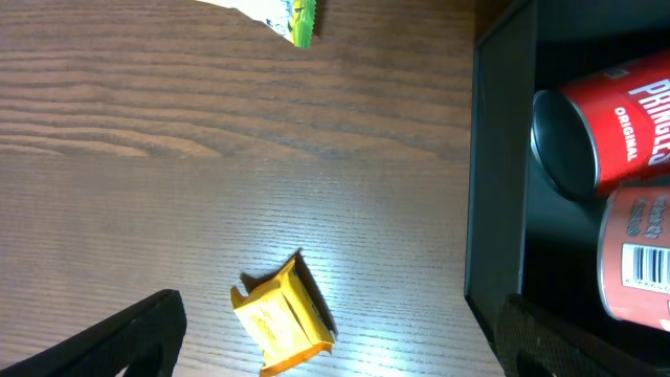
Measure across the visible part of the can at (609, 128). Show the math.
Actual size ≈ 5.7 cm
Edge pixels: (592, 76), (626, 179)
Size in the image = sqrt((626 - 592)^2 + (179 - 76)^2) = 108 px
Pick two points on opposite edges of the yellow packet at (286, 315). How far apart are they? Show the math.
Actual size ≈ 5.0 cm
Edge pixels: (248, 331), (313, 304)
Size in the image = sqrt((313 - 248)^2 + (331 - 304)^2) = 70 px
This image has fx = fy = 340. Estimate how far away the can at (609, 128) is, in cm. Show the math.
Distance = focal length * actual size / size in the image = 340 * 5.7 / 108 = 17.9 cm
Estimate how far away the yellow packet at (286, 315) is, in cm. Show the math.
Distance = focal length * actual size / size in the image = 340 * 5.0 / 70 = 24.3 cm
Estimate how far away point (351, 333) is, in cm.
26.7
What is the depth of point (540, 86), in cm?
22.5
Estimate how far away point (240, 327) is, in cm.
27.7
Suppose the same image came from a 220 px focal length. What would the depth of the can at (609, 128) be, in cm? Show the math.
Distance = focal length * actual size / size in the image = 220 * 5.7 / 108 = 11.6 cm
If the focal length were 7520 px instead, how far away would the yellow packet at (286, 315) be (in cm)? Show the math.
Distance = focal length * actual size / size in the image = 7520 * 5.0 / 70 = 537.1 cm
